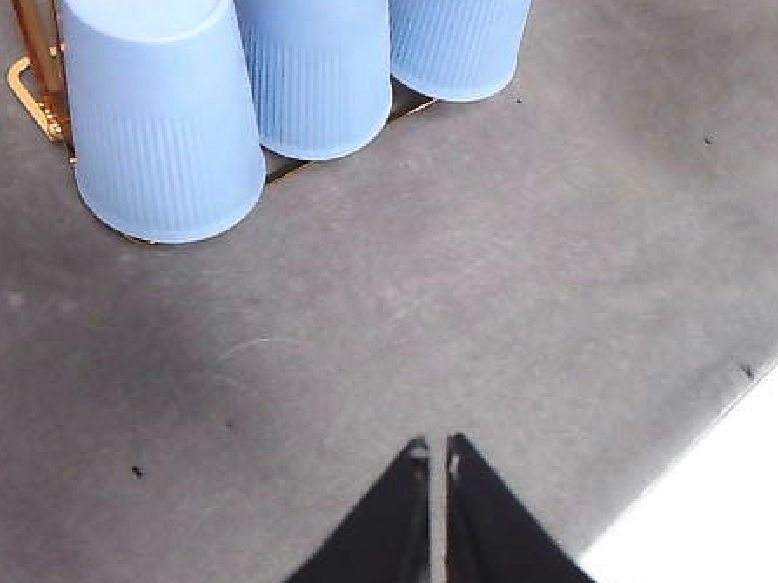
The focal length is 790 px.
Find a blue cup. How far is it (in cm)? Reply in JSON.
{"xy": [171, 166], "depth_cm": 31.2}
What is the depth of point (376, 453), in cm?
37.2
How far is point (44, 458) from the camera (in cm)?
33.8
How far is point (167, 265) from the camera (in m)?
0.390
